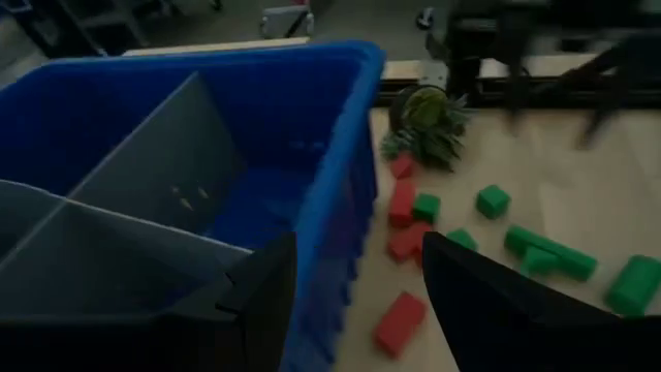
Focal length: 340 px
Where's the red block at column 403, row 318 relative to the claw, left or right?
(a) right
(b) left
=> (a) right
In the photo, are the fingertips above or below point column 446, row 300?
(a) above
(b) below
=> (a) above
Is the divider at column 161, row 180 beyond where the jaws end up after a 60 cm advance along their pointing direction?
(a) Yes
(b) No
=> (b) No
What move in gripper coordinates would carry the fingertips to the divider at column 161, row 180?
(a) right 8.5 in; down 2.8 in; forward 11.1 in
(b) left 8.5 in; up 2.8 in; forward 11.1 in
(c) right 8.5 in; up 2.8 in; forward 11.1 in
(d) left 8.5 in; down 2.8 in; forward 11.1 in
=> (d) left 8.5 in; down 2.8 in; forward 11.1 in
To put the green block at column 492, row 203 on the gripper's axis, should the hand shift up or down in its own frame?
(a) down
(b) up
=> (a) down
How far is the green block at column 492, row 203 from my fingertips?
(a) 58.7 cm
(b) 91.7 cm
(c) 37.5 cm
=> (c) 37.5 cm
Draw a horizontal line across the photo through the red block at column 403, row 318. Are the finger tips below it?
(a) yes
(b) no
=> (b) no
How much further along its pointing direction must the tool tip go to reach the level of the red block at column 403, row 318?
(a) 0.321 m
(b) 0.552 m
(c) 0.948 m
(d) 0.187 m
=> (d) 0.187 m
